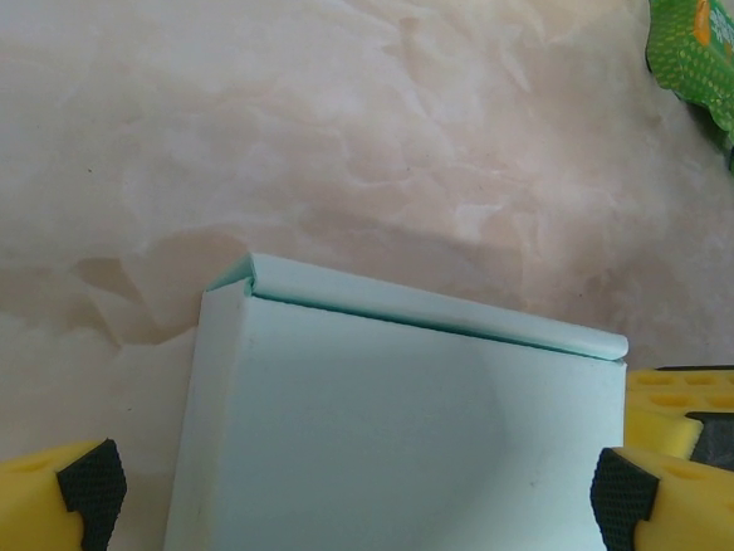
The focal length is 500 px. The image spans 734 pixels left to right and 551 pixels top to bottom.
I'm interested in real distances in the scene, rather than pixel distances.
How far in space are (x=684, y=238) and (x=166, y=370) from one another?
0.747 feet

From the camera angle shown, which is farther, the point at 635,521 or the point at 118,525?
the point at 118,525

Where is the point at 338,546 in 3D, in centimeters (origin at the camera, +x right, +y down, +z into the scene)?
(-0.5, 4.7, 8.5)

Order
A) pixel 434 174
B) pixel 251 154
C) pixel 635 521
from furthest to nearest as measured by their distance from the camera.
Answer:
1. pixel 434 174
2. pixel 251 154
3. pixel 635 521

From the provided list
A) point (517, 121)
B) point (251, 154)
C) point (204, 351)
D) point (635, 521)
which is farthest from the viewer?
point (517, 121)

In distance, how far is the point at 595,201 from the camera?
0.656 ft

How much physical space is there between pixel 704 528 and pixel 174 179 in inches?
4.78

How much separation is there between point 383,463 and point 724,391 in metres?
0.11

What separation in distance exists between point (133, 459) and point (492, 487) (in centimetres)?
7.9

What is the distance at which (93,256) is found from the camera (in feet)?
0.36

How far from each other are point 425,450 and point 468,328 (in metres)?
0.03

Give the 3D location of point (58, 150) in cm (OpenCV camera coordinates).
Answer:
(-6.9, -2.8, 10.8)

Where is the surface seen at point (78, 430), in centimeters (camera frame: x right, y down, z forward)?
(-6.2, 3.4, 10.3)

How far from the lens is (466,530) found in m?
0.10

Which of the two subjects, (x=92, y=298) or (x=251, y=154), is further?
(x=251, y=154)

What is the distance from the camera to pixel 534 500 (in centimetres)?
10.9

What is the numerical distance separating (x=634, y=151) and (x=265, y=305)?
0.20 meters

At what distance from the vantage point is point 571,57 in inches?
8.00

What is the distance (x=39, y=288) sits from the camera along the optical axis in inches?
4.06

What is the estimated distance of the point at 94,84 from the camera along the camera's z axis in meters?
0.11

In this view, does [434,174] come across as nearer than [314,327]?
No

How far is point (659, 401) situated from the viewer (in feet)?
0.47

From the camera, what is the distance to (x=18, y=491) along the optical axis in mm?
67
